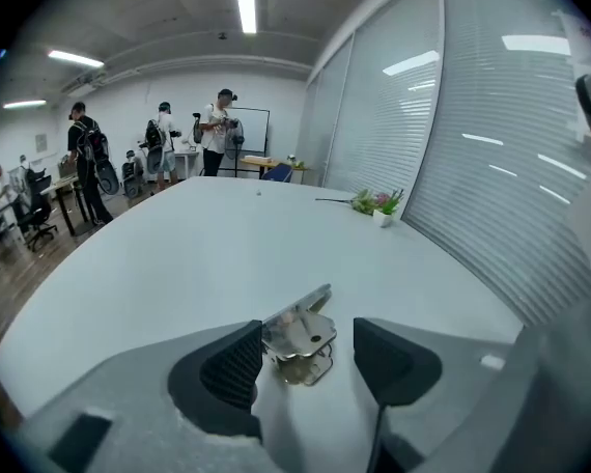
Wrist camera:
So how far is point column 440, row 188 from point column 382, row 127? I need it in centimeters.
54.1 cm

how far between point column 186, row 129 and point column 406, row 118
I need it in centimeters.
414.6 cm

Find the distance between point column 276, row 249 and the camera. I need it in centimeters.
28.0 cm

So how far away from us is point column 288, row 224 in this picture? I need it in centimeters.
38.2 cm

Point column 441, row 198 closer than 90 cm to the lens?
Yes

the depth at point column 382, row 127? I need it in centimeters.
72.6 cm

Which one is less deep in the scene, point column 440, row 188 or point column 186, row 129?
Point column 440, row 188

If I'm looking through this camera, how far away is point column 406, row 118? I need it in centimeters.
54.7 cm

